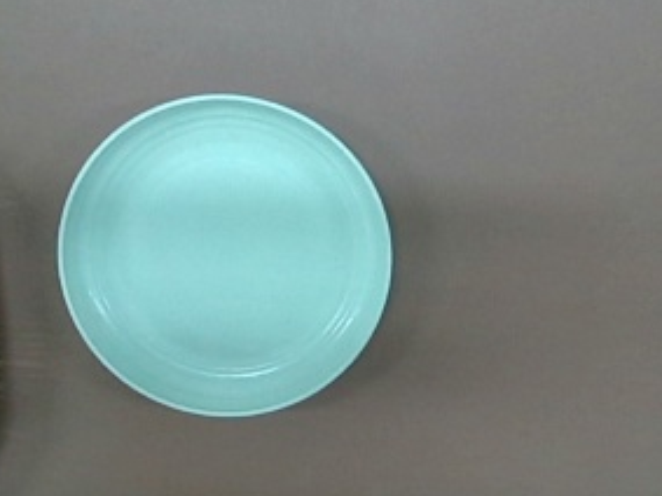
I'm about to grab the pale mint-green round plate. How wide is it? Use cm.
The pale mint-green round plate: about 20 cm.
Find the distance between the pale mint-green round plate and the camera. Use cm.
About 56 cm from the camera.
